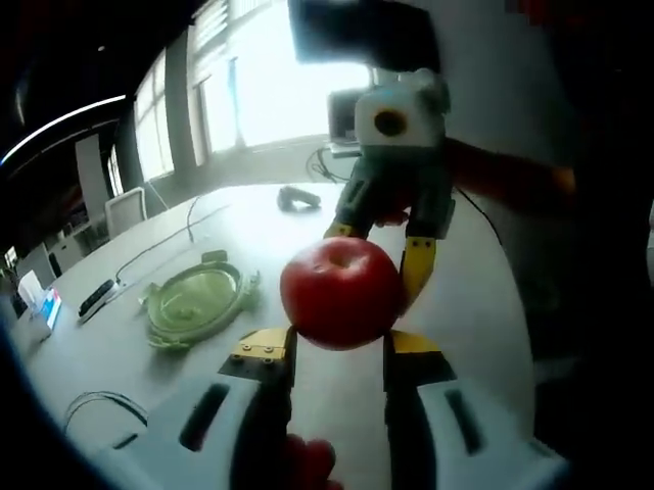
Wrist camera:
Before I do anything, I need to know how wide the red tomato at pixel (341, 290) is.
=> 60 mm
